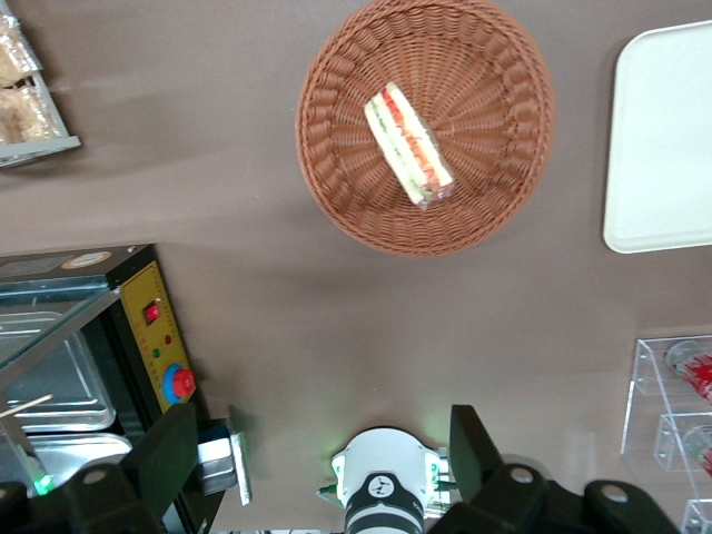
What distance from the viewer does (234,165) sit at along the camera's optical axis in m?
0.580

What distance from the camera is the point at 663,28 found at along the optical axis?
48.2cm

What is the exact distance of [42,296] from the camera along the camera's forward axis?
534 millimetres

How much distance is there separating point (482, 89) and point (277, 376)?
52.3cm

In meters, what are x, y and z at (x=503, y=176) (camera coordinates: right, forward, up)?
(0.180, 0.538, 0.120)

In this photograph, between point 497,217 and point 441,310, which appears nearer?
point 497,217

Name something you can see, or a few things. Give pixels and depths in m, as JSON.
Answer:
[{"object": "sandwich", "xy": [409, 142], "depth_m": 0.465}, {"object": "basket", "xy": [335, 166], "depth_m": 0.553}]

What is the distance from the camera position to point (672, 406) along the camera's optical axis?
678mm

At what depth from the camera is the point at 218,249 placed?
0.632m

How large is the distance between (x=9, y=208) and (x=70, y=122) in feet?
0.576

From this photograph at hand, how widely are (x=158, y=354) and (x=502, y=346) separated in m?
0.513

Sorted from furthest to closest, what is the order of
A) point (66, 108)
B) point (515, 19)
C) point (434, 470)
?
point (434, 470) > point (66, 108) > point (515, 19)

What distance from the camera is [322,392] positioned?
2.367 ft

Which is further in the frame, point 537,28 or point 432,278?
point 432,278

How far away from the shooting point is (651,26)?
19.00 inches

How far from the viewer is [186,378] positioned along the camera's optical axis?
2.224 ft

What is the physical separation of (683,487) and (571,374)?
1.052 ft

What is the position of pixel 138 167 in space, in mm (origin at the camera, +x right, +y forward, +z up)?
(-304, 591, 145)
